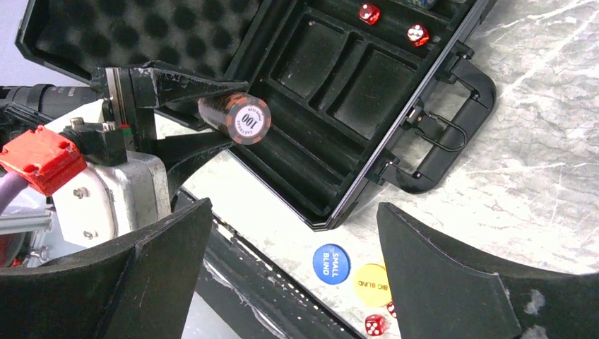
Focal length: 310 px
Figure out whether the black case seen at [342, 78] lies left or right of the hand. right
Tell the distance of the fingers tips to the red die seen at [375, 323]. 26.0 centimetres
How far would the fingers have to move in a straight line to touch the case handle seen at [417, 183]? 20.8 centimetres
How far would my fingertips travel in a straight line to get to the yellow BIG BLIND button? 24.9 centimetres
What's the approach-axis offset to the black case from the fingertips? 24.9 centimetres
